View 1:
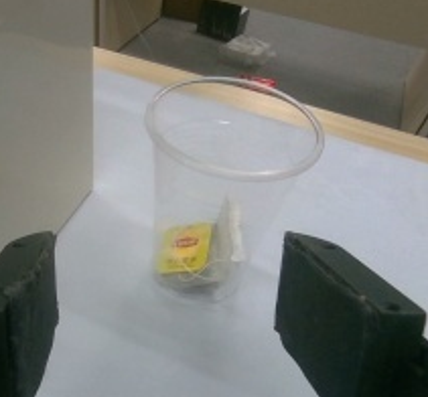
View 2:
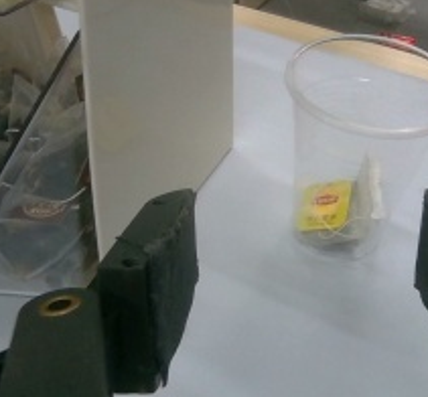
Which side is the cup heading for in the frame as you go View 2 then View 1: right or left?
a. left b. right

a. left

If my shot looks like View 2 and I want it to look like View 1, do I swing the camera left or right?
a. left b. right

b. right

